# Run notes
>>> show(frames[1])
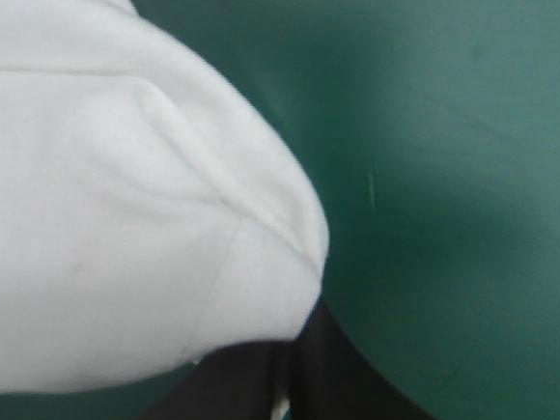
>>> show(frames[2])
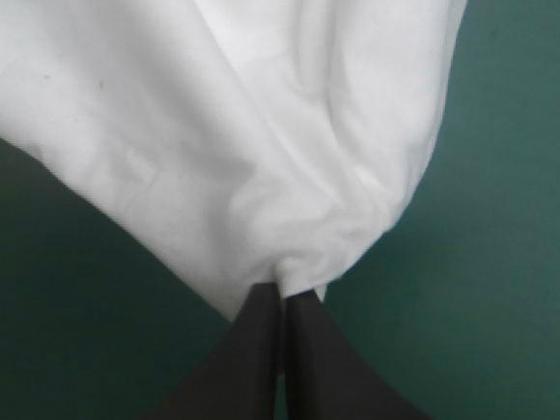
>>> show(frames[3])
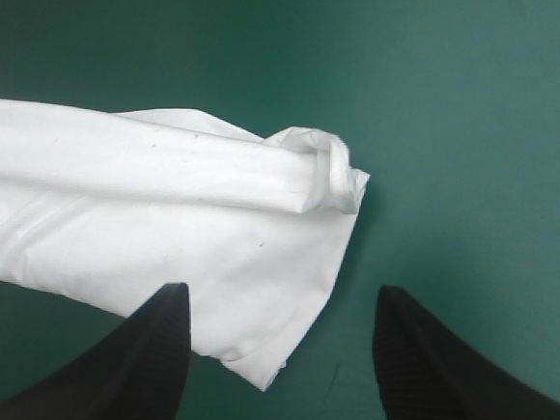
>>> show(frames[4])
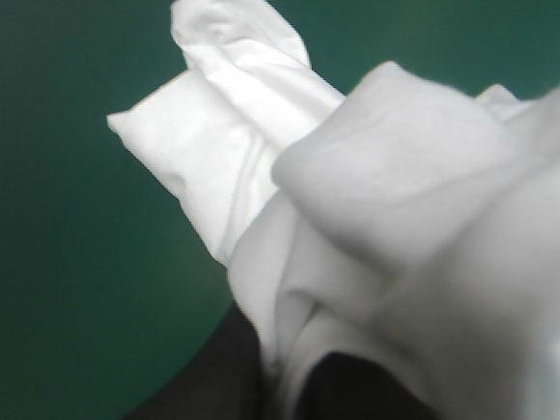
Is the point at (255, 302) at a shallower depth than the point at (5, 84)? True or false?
true
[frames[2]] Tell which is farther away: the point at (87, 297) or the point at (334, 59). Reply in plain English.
From the camera's viewpoint, the farther of the point at (87, 297) and the point at (334, 59) is the point at (87, 297).
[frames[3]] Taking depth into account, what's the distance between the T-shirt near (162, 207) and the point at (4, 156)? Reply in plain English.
Taking depth into account, the T-shirt near (162, 207) and the point at (4, 156) are 144 millimeters apart.
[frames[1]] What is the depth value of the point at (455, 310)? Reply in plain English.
The depth of the point at (455, 310) is 114 millimeters.
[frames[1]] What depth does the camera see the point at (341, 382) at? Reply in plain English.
Judging by eye, the point at (341, 382) is 78 millimeters from the camera.
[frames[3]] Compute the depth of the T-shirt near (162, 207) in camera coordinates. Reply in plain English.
The T-shirt near (162, 207) is at a depth of 319 millimeters.
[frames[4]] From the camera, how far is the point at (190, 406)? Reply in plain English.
The range from the camera to the point at (190, 406) is 70 millimeters.
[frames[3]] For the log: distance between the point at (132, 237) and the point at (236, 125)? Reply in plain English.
A straight line from the point at (132, 237) to the point at (236, 125) would be 102 millimeters long.
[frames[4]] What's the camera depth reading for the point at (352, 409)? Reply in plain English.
The estimated depth of the point at (352, 409) from the camera is 70 millimeters.
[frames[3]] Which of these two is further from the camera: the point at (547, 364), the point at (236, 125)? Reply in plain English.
As for the point at (547, 364) and the point at (236, 125), the farther away is the point at (236, 125).
